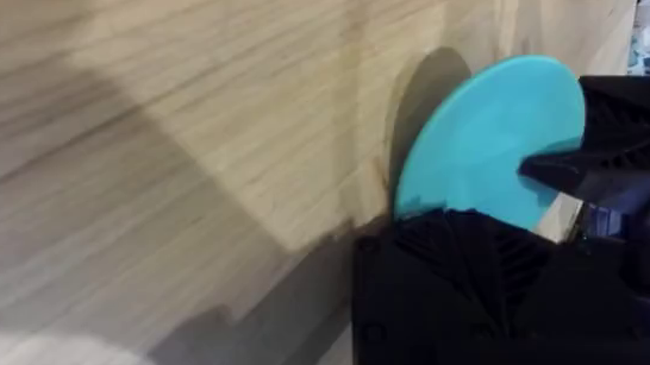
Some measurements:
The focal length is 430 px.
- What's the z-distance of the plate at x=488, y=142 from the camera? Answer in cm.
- 19.2 cm
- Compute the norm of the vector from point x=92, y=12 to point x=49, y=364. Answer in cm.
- 7.0 cm
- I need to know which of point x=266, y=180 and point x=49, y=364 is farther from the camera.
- Point x=266, y=180
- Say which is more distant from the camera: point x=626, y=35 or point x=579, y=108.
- Point x=626, y=35
